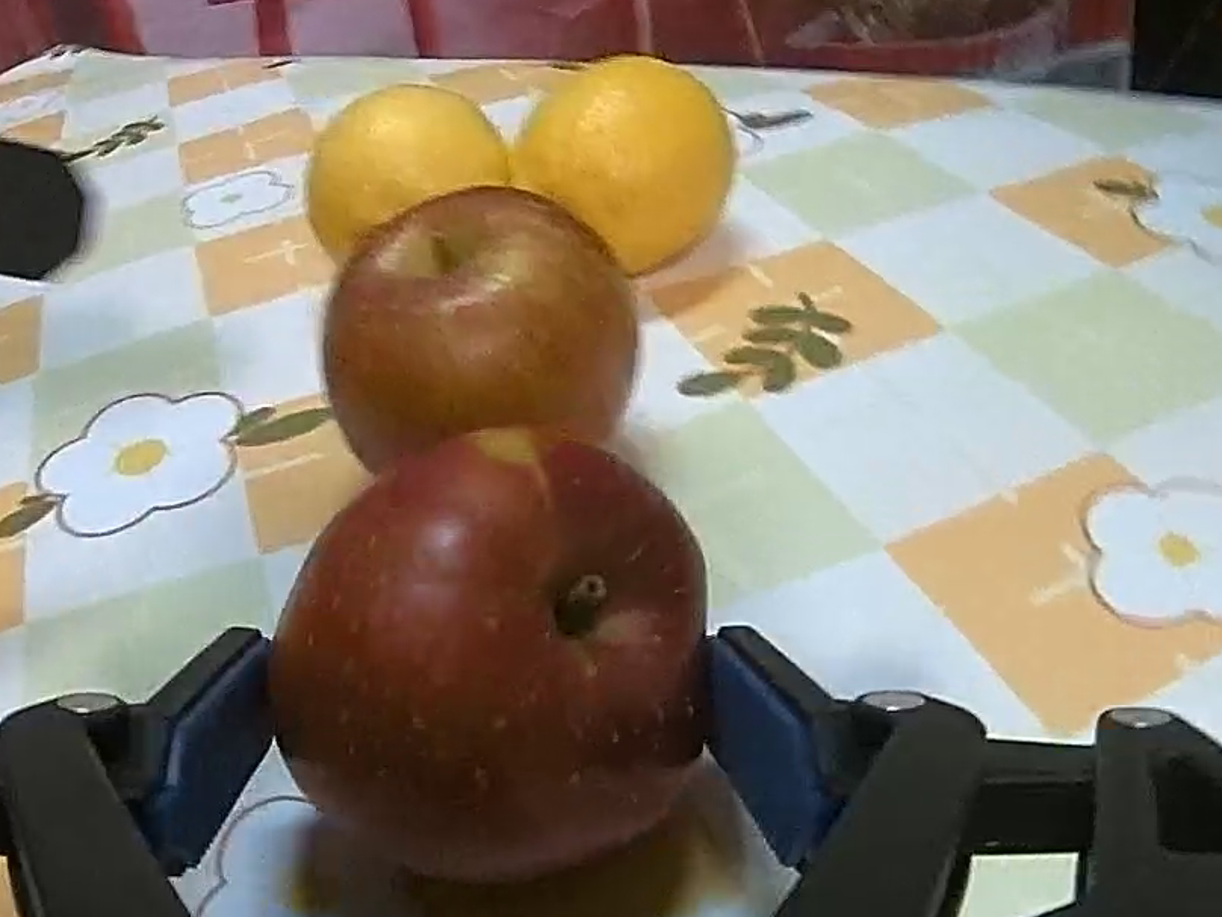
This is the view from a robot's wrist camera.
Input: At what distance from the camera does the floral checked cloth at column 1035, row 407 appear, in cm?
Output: Its depth is about 22.3 cm.
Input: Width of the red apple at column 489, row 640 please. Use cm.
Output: About 4.9 cm.
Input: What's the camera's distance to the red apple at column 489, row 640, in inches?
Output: Depth: 4.5 in.
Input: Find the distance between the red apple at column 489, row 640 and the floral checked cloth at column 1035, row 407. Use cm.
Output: 16.3 cm or so.
